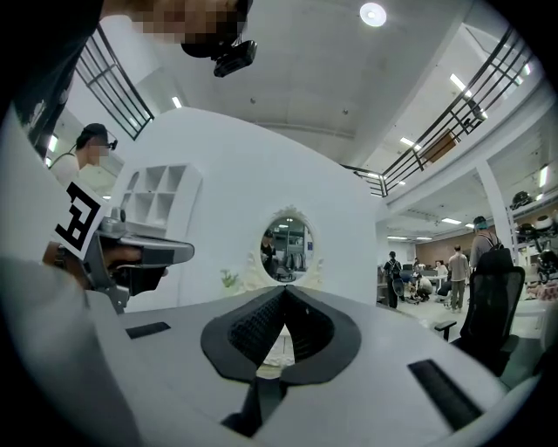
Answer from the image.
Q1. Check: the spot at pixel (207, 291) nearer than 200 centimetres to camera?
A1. Yes.

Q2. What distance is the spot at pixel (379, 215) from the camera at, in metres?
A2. 3.162 metres.

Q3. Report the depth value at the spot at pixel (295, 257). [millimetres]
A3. 1082 millimetres.

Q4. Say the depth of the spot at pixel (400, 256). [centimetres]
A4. 412.8 centimetres.

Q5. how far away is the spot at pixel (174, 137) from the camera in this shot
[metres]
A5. 1.368 metres.

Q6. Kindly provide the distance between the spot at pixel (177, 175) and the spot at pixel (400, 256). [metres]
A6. 6.770 metres.

